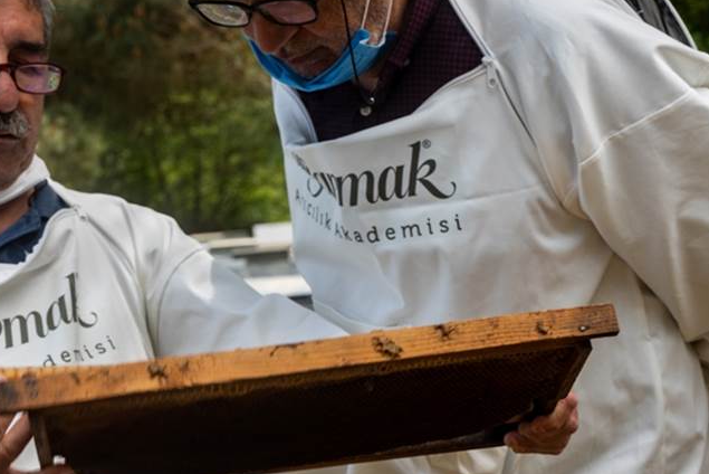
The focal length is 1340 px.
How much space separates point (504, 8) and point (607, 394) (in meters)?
0.68

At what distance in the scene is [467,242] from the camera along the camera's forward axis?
2.29m

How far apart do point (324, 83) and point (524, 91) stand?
0.36m

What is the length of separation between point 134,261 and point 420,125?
0.64 m

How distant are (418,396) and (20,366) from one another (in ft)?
2.59

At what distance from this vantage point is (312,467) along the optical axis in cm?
208

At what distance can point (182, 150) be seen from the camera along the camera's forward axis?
16678 millimetres

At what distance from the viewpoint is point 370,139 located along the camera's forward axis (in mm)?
2383

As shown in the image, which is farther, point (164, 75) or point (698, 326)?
point (164, 75)

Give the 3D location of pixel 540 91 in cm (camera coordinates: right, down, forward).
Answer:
(31, -24, 225)

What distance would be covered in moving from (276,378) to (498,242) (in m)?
0.75

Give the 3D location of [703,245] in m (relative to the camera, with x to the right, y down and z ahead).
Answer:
(0.59, 0.01, 2.27)

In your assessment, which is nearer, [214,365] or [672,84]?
[214,365]

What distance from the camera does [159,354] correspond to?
256 cm

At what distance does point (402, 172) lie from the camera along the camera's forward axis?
236 cm

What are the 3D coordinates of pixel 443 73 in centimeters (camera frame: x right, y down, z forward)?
(16, -29, 235)

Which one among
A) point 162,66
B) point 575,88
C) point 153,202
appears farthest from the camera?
point 153,202

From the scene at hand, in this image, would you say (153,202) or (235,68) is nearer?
(235,68)

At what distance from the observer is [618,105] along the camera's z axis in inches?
86.6

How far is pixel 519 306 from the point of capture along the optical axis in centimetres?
231

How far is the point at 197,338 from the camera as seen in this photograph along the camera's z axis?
2498 millimetres

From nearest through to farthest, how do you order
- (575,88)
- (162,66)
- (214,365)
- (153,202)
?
(214,365), (575,88), (162,66), (153,202)

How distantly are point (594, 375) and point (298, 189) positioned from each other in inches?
27.8
